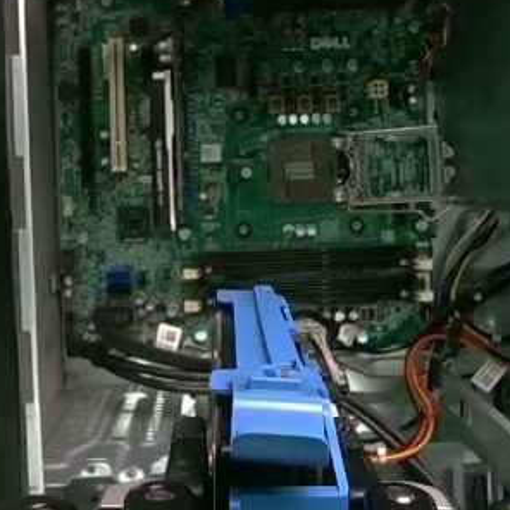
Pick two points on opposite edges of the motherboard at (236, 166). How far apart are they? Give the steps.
True size ≈ 24.6 cm
Endpoints: (59, 168), (441, 164)
Apparent size = √((441 − 59)² + (168 − 164)²) = 382 px
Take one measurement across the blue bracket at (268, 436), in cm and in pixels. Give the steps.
True size ≈ 1.9 cm
Endpoints: (231, 440), (334, 431)
Apparent size = √((334 − 231)² + (440 − 431)²) = 103 px
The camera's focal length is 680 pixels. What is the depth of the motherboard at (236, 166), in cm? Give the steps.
Depth = focal length × true size ÷ apparent size = 680 × 24.6 ÷ 382 = 43.8 cm
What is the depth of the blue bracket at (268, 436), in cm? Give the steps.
Depth = focal length × true size ÷ apparent size = 680 × 1.9 ÷ 103 = 12.5 cm
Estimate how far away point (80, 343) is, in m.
0.44
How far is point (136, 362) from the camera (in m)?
0.38
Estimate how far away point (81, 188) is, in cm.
44.4
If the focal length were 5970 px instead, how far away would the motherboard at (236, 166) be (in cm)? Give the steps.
Depth = focal length × true size ÷ apparent size = 5970 × 24.6 ÷ 382 = 384.5 cm
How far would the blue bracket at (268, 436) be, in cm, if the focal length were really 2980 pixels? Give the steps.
Depth = focal length × true size ÷ apparent size = 2980 × 1.9 ÷ 103 = 55.0 cm
